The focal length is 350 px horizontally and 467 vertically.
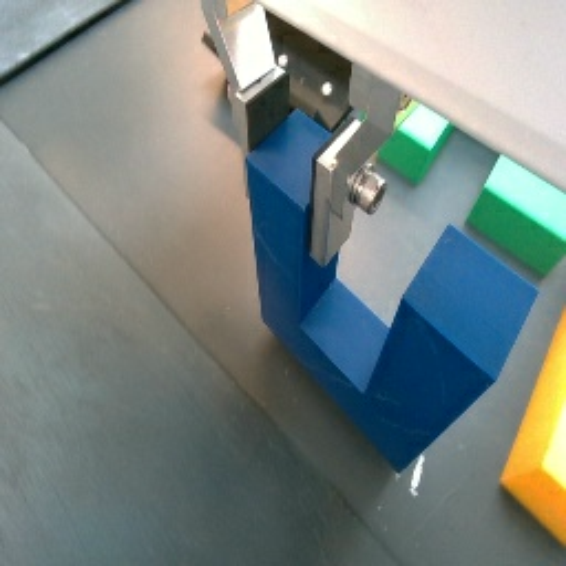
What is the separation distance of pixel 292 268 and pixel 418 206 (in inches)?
6.41

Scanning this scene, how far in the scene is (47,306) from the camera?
0.168 meters

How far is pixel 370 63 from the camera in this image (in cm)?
7.6

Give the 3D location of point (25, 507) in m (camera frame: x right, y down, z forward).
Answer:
(-0.078, 0.052, 0.106)

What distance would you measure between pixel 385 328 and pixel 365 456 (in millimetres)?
60

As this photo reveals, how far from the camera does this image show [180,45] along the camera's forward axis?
350mm

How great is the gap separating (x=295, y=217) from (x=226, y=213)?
0.145 metres

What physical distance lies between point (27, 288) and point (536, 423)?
10.63 inches

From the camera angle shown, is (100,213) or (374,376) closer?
(374,376)

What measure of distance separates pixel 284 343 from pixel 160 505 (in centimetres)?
9.5

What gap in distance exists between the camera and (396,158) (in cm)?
27.4

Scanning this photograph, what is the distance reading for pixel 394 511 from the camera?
0.601 ft

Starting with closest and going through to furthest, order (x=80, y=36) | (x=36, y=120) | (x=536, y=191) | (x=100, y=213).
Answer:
(x=536, y=191), (x=100, y=213), (x=36, y=120), (x=80, y=36)

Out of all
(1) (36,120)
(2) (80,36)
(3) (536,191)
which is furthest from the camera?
(2) (80,36)

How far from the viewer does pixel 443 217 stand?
263mm

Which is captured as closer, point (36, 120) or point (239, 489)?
point (239, 489)

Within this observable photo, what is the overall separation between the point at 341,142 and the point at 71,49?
0.358 m

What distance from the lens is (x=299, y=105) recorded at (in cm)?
26.1

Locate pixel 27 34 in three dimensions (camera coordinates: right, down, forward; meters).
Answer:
(-0.240, -0.180, 0.330)

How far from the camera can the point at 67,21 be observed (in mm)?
347

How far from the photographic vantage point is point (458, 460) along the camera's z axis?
19.3cm

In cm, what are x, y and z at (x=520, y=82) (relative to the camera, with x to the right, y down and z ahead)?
(4.1, -2.5, 5.7)

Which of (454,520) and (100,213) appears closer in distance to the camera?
(454,520)
